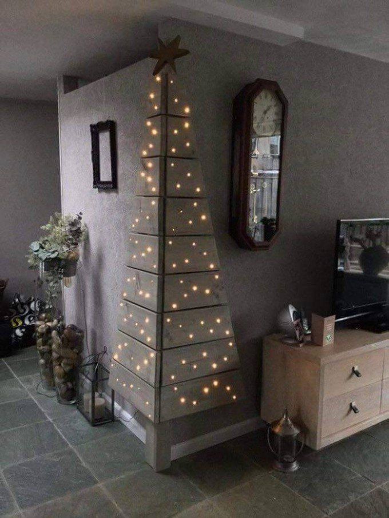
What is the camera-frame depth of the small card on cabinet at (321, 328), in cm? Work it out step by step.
Edge pixels: (322, 316), (322, 347)
Real size across the line of sight ≈ 17.4 cm
Size in the image = 347 - 316 = 31 px
Focal length ≈ 470 px
Distance = focal length × real size / size in the image = 470 × 17.4 / 31 = 263.8 cm
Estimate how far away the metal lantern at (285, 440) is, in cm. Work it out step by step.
Edge pixels: (279, 419), (296, 470)
Real size across the line of sight ≈ 29.4 cm
Size in the image = √((296 - 279)² + (470 - 419)²) = 54 px
Distance = focal length × real size / size in the image = 470 × 29.4 / 54 = 255.9 cm
